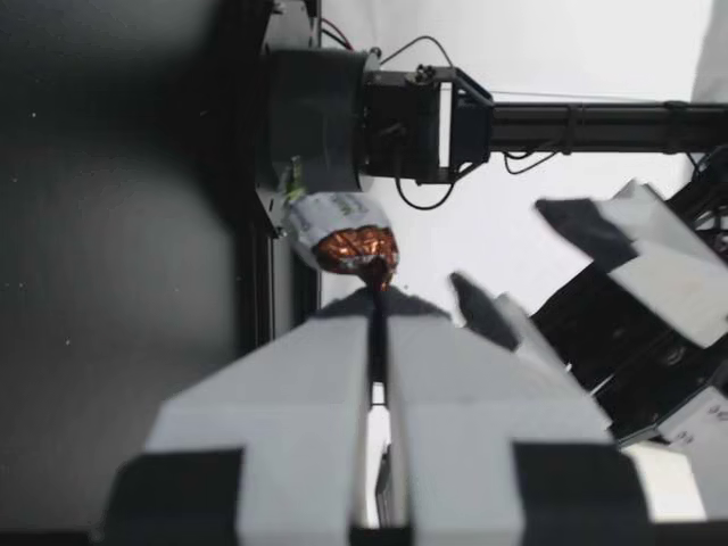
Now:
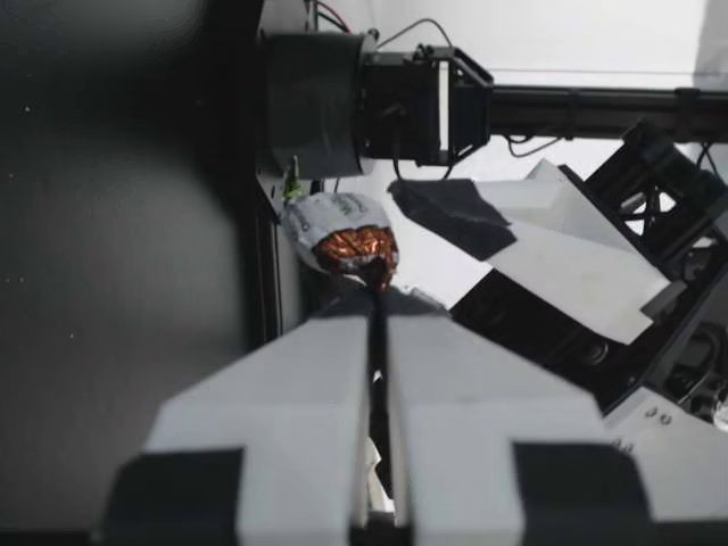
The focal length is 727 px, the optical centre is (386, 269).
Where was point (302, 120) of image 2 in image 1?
[302, 134]
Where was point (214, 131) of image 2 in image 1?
[215, 142]
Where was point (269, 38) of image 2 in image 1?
[273, 52]
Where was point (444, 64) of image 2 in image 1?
[446, 85]
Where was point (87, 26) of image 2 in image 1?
[95, 36]
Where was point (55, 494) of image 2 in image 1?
[43, 500]
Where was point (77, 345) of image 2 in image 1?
[72, 351]
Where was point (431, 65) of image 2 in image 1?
[433, 86]
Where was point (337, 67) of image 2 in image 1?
[339, 84]
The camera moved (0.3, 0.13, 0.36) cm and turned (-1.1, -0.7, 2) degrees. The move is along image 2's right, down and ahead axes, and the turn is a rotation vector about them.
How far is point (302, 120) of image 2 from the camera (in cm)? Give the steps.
Match in image 1: (302, 134)
Lens distortion: small
Corrected for the turn = (302, 134) rotated by (1.1, 0.7, -2) degrees = (306, 123)
Shift in x = 306 - 302 = 4 px, too small to triangulate
Depth by eye ≈ 56.8 cm
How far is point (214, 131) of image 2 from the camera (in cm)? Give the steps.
Match in image 1: (215, 142)
Lens distortion: small
Corrected for the turn = (215, 142) rotated by (1.1, 0.7, -2) degrees = (219, 134)
Shift in x = 219 - 214 = 5 px, too small to triangulate
Depth by eye ≈ 53.2 cm
